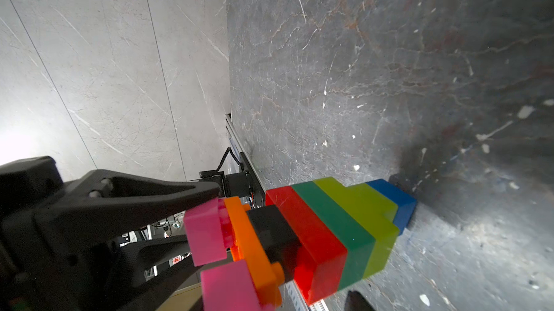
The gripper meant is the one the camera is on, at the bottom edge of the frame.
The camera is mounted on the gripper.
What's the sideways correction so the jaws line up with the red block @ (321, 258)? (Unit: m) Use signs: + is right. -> +0.018
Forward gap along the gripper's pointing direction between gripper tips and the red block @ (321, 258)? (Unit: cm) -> 1.5
